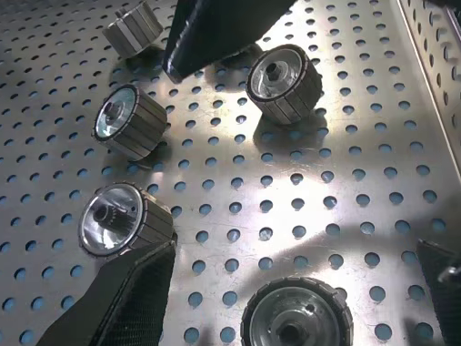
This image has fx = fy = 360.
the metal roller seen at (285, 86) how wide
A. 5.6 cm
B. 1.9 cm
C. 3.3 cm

C.

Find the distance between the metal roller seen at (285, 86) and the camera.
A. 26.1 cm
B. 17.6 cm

B.

